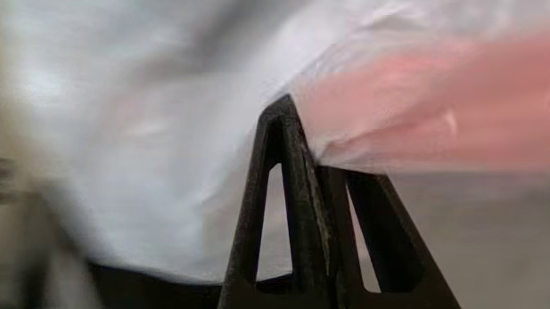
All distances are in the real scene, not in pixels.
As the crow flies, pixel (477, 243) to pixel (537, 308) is 6 cm.
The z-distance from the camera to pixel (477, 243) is 43 cm.
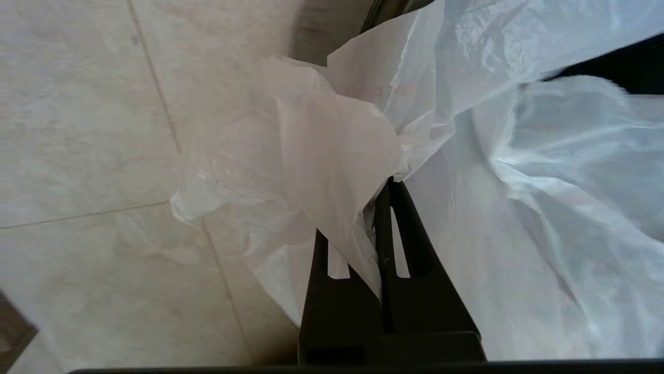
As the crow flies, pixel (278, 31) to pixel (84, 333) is 56 cm.
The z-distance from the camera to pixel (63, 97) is 39 cm.
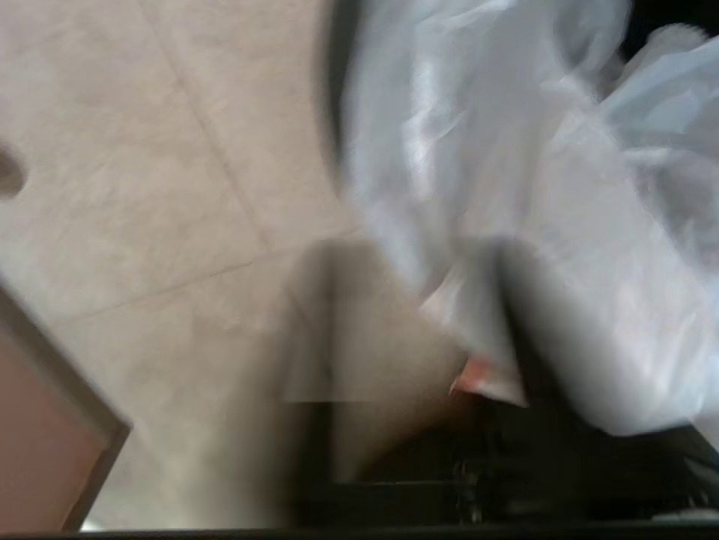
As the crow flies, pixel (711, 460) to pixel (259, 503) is 63 cm.
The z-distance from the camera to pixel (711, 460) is 45 cm.
